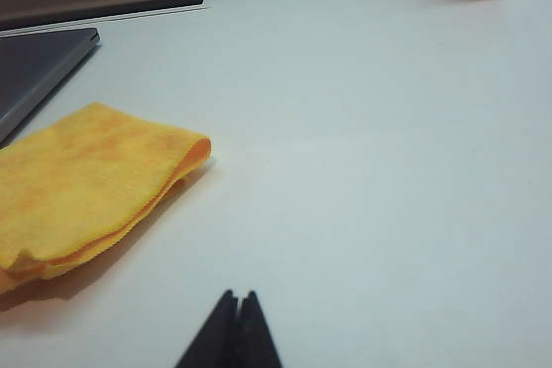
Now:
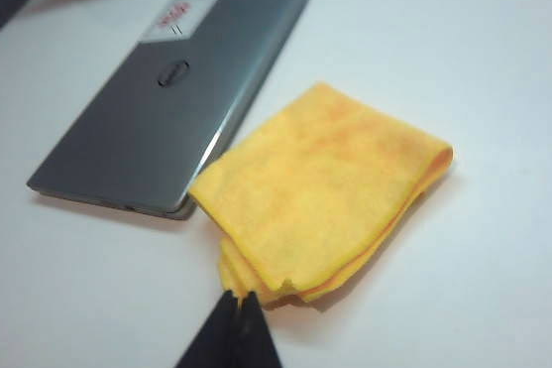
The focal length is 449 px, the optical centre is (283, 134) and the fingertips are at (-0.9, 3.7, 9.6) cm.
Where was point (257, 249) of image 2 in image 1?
out of view
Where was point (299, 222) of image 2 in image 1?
[51, 213]
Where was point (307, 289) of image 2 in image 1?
[49, 259]
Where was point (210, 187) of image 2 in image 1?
out of view
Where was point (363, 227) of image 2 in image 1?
[120, 210]
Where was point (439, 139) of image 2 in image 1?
[201, 133]
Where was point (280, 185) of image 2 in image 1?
[35, 184]
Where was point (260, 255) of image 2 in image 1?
out of view
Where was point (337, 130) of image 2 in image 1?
[107, 138]
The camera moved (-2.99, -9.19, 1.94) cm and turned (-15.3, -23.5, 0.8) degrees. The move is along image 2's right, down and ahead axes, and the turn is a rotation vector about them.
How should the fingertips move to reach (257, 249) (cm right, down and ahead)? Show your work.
In image 1: out of view, so can't triangulate
Estimated depth ≈ 29.2 cm
Right of the camera = (x - centre x) × depth / focal length = (257 - 283) × 29.2 / 449 = -1.7 cm
Down from the camera = (y - centre y) × depth / focal length = (249 - 134) × 29.2 / 449 = 7.5 cm
Offset = (right, down, depth) - fingertips = (-1.7, 7.5, 29.2) - (-0.9, 3.7, 9.6) = (-0.8, 3.8, 19.6) cm
Between the fingers? no
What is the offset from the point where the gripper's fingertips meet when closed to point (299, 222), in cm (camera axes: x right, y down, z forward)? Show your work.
In image 1: (51, 213)
Lens distortion: small
Corrected for the turn = (51, 213) rotated by (15.3, 23.5, -0.8) degrees = (255, 90)
Disparity in y = 90 - 222 = -132 px
Pixels from centre = 90 - 134 = -44 px
Depth = (focal length × move down - pixels from centre × move ahead) / disparity = (449 × (-9.19) - (-44) × 1.94) / (-132) = (-4126.31 - (-85.36)) / (-132) = -4040.95 / (-132) = 30.6 cm
Right of the camera = (x - centre x) × depth / focal length = (299 - 283) × 30.6 / 449 = 1.1 cm
Down from the camera = (y - centre y) × depth / focal length = (222 - 134) × 30.6 / 449 = 6.0 cm
Offset = (right, down, depth) - fingertips = (1.1, 6.0, 30.6) - (-0.9, 3.7, 9.6) = (2.0, 2.3, 21.0) cm
Between the fingers? no
